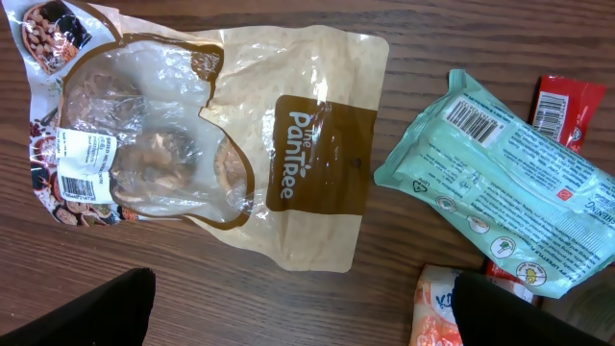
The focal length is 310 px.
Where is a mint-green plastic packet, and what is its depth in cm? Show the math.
Position in the image: (500, 183)
Endpoints: (474, 244), (550, 138)
Size in the image = sqrt((550 - 474)**2 + (244 - 138)**2) = 130 px
Real size ~ 6.7 cm
Depth = focal length * real size / size in the image = 310 * 6.7 / 130 = 16.0 cm
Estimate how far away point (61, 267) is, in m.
0.249
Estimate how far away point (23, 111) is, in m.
0.232
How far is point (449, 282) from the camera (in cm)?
19.2
